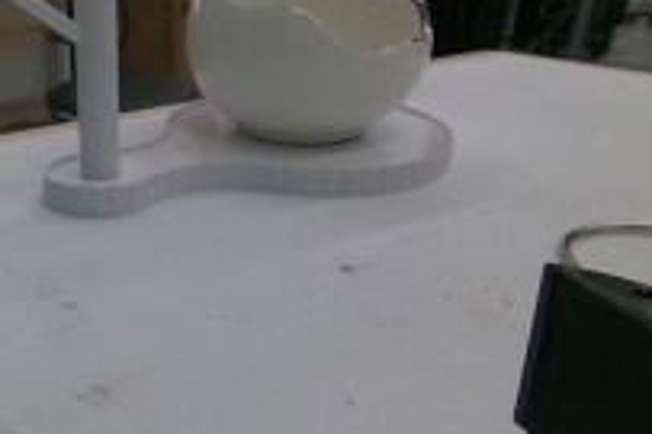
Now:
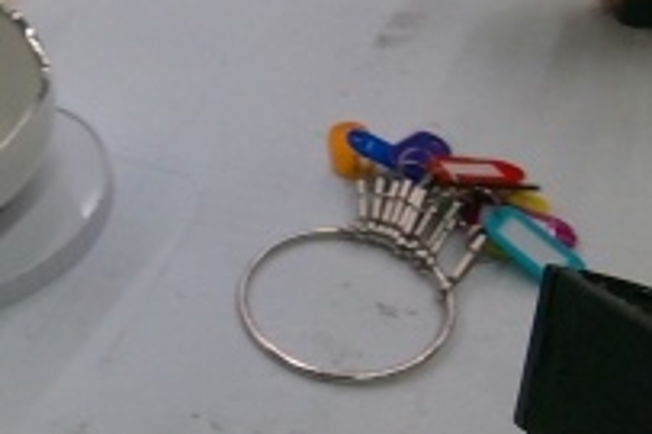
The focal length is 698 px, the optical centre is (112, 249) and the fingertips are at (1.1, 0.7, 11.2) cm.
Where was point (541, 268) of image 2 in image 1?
out of view
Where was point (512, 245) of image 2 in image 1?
out of view
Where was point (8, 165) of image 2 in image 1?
[372, 73]
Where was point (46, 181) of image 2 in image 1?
[387, 137]
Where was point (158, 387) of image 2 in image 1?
[453, 266]
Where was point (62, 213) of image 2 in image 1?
[396, 154]
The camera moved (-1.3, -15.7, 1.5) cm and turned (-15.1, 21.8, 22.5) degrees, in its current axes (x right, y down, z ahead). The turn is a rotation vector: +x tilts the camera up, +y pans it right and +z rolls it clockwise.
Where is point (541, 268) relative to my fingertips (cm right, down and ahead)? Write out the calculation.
Same point in image 1: out of view, so can't triangulate
Depth by eye ≈ 28.8 cm
Right of the camera ≈ 17.9 cm
Down from the camera ≈ 0.8 cm
Offset = (right, down, depth) - fingertips = (17.9, 0.8, 28.8) - (1.1, 0.7, 11.2) = (16.8, 0.1, 17.6) cm
Would the fingertips close on that exact spot? no
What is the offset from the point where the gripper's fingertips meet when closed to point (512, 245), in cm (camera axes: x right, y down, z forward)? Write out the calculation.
Same point in image 1: out of view, so can't triangulate
Depth by eye ≈ 29.5 cm
Right of the camera ≈ 17.1 cm
Down from the camera ≈ -0.1 cm
Offset = (right, down, depth) - fingertips = (17.1, -0.1, 29.5) - (1.1, 0.7, 11.2) = (16.0, -0.8, 18.3) cm
Would the fingertips close on that exact spot? no
